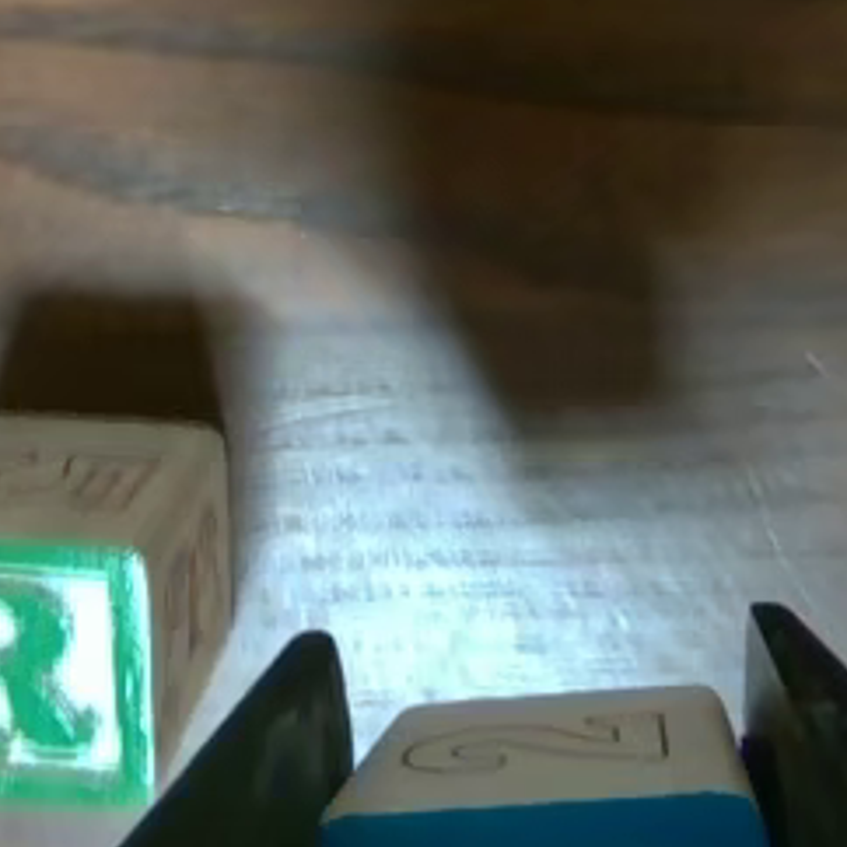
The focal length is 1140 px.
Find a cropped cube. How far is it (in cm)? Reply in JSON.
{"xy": [40, 565], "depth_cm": 10.7}
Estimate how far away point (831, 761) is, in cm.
7.0
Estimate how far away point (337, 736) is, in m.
0.095
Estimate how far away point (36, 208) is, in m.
0.129
